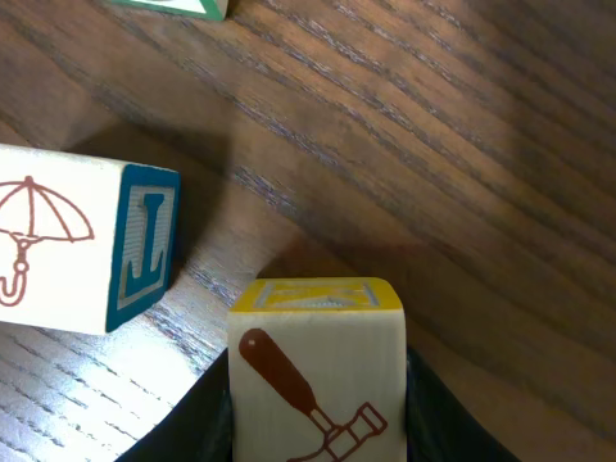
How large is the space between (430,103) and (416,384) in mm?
61

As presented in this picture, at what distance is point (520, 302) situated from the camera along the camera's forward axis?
9.8 cm

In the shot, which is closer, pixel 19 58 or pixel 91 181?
pixel 91 181

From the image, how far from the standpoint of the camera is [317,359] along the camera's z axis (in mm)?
70

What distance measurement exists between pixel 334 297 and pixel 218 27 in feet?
0.22

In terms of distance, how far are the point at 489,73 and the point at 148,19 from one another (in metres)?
0.08

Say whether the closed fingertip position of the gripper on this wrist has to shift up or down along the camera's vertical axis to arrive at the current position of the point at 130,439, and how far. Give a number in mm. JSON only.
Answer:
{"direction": "down", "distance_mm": 17}

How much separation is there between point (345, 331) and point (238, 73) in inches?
2.48

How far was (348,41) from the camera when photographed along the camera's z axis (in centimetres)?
9.4

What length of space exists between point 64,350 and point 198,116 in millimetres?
66

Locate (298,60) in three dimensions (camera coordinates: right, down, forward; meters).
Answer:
(-0.002, -0.039, 0.095)

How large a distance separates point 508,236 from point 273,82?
65mm

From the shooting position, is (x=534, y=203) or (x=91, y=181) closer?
(x=91, y=181)

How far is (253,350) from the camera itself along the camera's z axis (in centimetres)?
7.1

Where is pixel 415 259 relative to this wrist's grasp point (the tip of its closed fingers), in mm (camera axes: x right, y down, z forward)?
(24, -28, 3)

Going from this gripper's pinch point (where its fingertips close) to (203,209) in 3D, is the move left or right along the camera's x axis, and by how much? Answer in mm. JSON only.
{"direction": "left", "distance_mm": 26}

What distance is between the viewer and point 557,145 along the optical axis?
0.312 ft

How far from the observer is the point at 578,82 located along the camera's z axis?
0.09 meters

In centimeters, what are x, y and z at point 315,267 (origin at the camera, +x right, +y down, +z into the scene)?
(0.2, 0.9, 9.9)

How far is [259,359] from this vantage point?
0.231 feet

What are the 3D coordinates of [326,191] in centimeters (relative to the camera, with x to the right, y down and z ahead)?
(0.4, -0.9, 9.7)

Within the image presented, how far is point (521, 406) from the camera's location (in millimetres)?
100

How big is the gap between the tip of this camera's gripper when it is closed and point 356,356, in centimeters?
2.9

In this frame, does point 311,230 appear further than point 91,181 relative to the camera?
Yes

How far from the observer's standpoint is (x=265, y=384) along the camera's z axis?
0.232ft
